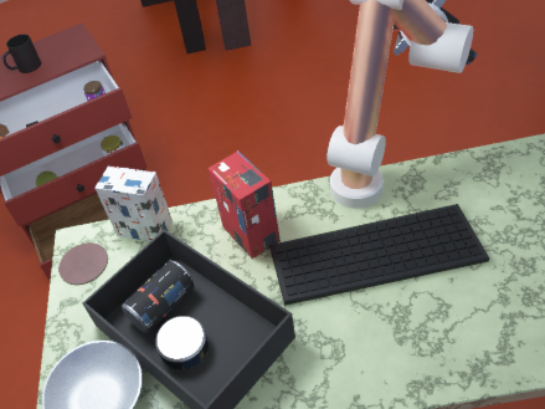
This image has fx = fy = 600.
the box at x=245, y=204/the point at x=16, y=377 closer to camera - The box at x=245, y=204
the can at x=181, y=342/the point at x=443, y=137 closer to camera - The can at x=181, y=342
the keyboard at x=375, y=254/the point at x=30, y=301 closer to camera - The keyboard at x=375, y=254
